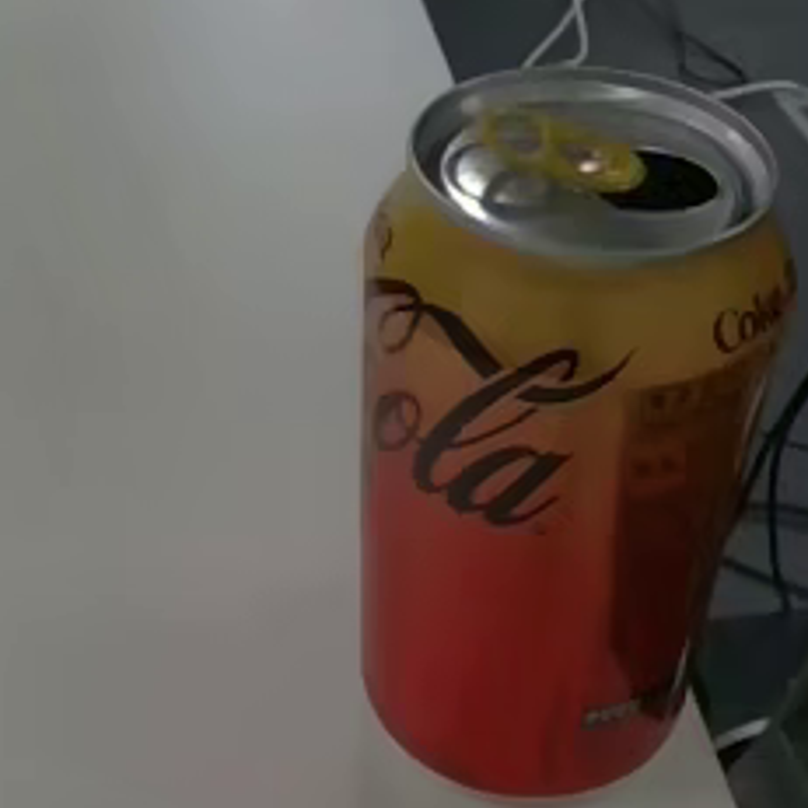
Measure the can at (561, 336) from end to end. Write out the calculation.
Real span ≈ 13.0 cm
Edges: (440, 775), (634, 77)
Apparent span = √((634 - 440)² + (775 - 77)²) = 724 px
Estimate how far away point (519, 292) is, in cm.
18.9
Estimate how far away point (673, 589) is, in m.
0.229
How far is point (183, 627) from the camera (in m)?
0.303
